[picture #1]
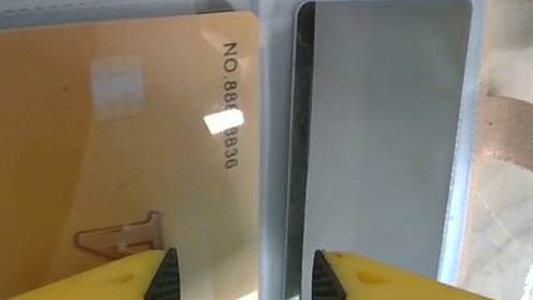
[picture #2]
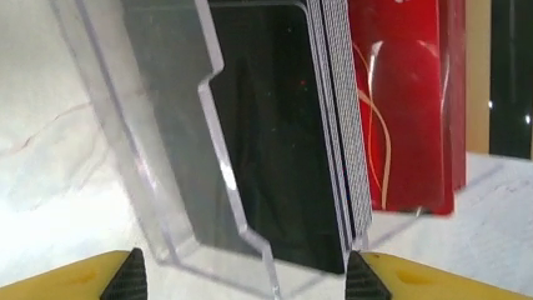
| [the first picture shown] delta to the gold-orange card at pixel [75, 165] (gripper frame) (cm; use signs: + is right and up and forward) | [-3, 3, 0] |
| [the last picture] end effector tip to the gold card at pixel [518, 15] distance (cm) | 11 |
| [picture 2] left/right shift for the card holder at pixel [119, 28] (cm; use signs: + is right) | -4 |
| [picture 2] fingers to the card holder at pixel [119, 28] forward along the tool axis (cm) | 7 |
